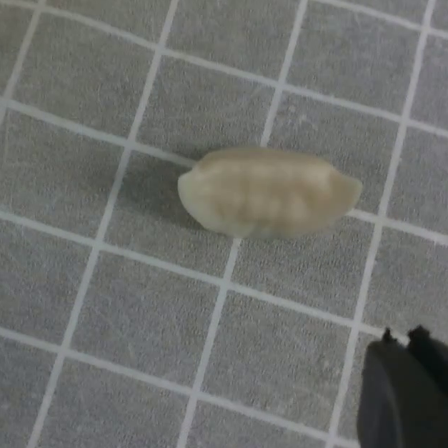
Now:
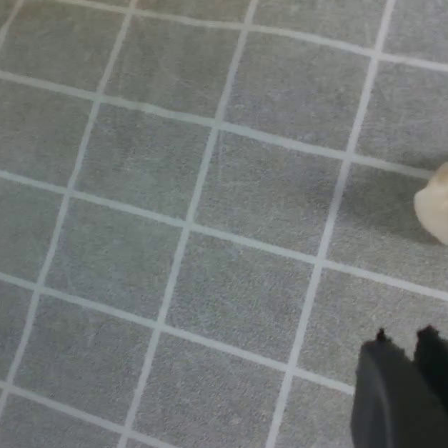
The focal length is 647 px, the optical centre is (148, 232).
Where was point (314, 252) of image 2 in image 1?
[92, 235]
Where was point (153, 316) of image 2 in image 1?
out of view
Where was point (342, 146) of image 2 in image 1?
[125, 134]
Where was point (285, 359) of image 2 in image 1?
[59, 341]
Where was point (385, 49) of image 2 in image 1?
[168, 45]
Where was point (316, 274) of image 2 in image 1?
[94, 256]
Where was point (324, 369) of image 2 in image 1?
[94, 349]
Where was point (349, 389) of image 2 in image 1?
[115, 368]
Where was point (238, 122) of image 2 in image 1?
[26, 102]
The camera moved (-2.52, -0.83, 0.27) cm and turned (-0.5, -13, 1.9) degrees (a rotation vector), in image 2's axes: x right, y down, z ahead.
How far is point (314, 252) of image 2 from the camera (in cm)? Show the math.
Match in image 1: (92, 235)
Lens distortion: small
Without the rotation = (92, 235) rotated by (0.5, 13, -1.9) degrees = (240, 229)
Parallax in x = 240 - 314 = -74 px
Pixels from centre = 240 - 148 = 92 px
Depth = (focal length × move right - pixels from centre × move ahead) / parallax = (647 × (-2.52) - 92 × 0.27) / (-74) = (-1630.44 - 24.84) / (-74) = -1655.28 / (-74) = 22.4 cm
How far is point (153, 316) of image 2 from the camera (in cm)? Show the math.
Match in image 1: out of view, so can't triangulate
Depth ≈ 23.3 cm
